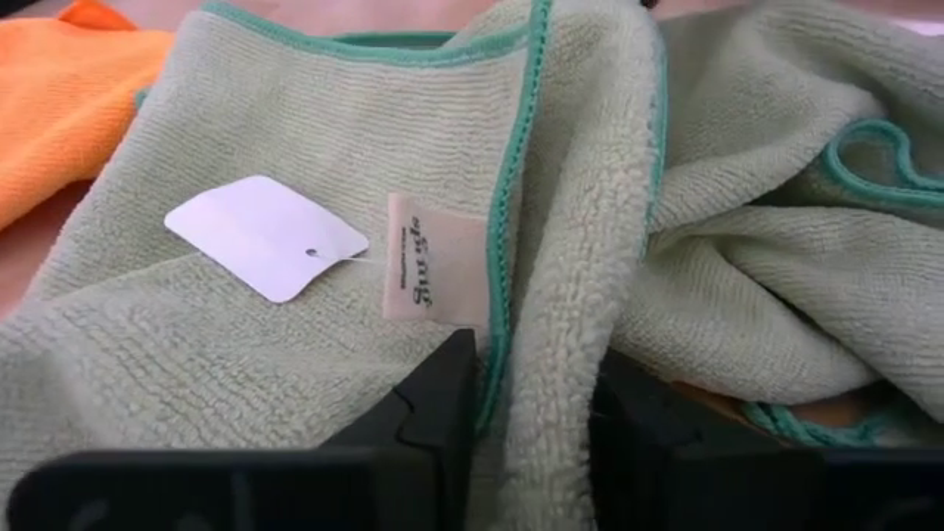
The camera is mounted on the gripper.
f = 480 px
[request] Which direction in the picture, right or left, would the white paper tag at pixel (266, 235) travel if it were pushed directly toward the gripper?
A) left
B) right
[reply] B)
[request] Sorting the image centre and the white paper tag at pixel (266, 235) by x ascending, which comes first, the centre or the object?
A) the centre
B) the object
[reply] B)
